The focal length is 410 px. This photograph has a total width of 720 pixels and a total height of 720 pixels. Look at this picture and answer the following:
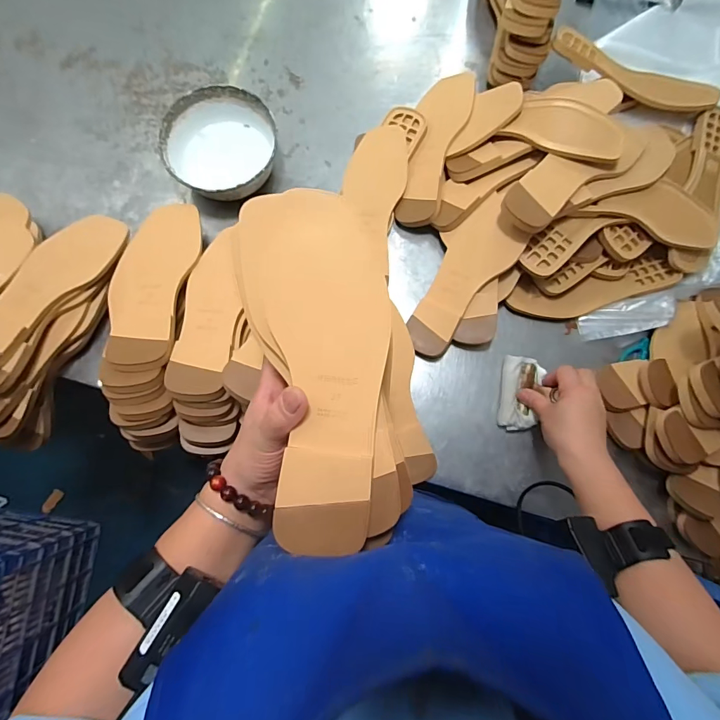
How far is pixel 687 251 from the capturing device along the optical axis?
0.544 meters

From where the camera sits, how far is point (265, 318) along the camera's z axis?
282 millimetres

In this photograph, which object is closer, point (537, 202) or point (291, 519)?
point (291, 519)

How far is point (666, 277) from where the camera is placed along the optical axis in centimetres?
55.0

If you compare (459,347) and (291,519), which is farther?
(459,347)

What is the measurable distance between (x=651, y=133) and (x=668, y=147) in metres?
0.029

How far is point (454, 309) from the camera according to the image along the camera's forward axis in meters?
0.540

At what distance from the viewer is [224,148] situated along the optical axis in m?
0.587

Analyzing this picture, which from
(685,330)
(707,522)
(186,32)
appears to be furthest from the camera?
(186,32)

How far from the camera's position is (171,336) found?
1.432 ft

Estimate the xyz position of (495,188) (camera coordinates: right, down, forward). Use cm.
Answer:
(18.0, -22.8, 54.2)

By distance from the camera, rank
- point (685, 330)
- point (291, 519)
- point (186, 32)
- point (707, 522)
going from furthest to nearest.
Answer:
point (186, 32), point (685, 330), point (707, 522), point (291, 519)

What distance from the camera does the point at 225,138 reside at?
582mm

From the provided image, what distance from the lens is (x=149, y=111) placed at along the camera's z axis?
598mm

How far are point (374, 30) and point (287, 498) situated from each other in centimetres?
70.3

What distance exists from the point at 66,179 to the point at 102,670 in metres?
0.597

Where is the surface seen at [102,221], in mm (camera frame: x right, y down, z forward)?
(-330, -177, 522)

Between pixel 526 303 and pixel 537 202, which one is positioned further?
pixel 526 303

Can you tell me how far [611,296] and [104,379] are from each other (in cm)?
62.9

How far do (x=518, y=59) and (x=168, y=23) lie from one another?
0.517 m

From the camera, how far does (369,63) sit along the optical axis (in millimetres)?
621

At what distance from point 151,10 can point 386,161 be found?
43.5 cm

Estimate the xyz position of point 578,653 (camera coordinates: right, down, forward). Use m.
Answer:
(0.104, 0.140, 0.195)
